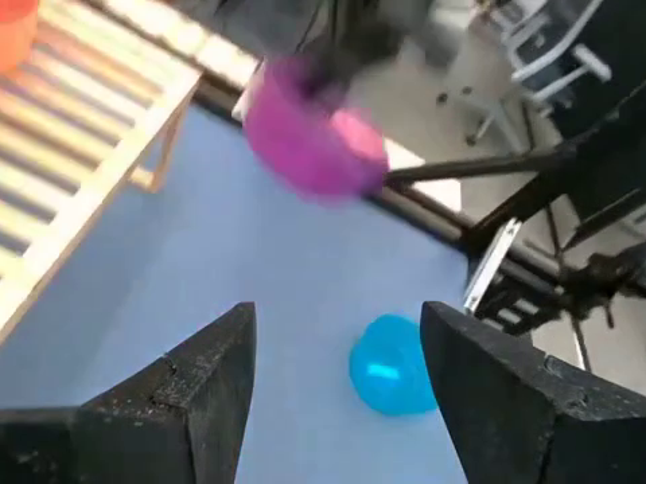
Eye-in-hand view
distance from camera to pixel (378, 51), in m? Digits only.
0.32
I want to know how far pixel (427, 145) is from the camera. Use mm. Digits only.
2624
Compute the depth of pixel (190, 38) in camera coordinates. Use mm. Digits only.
713
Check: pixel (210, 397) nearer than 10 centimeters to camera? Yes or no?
Yes
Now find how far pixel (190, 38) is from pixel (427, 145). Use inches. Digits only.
83
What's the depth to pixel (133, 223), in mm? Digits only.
487
